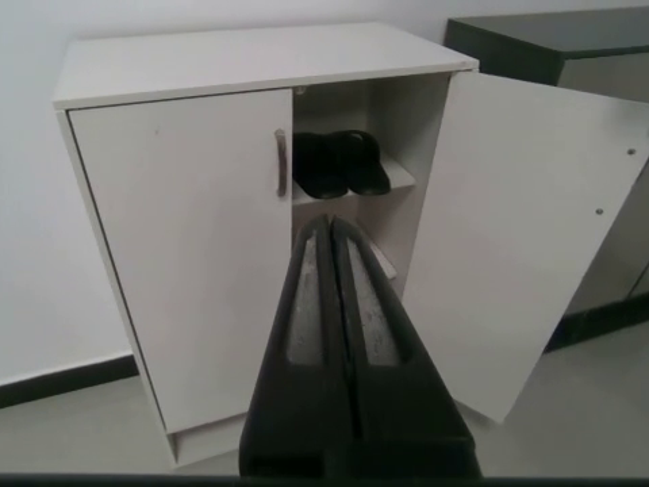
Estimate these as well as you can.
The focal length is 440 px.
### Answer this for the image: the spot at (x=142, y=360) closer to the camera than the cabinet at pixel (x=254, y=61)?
nope

